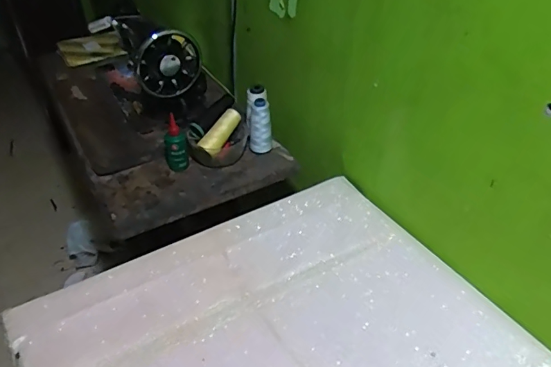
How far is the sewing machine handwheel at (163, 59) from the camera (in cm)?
93.3
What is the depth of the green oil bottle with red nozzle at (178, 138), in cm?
90.4
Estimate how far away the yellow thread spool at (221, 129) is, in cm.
92.9
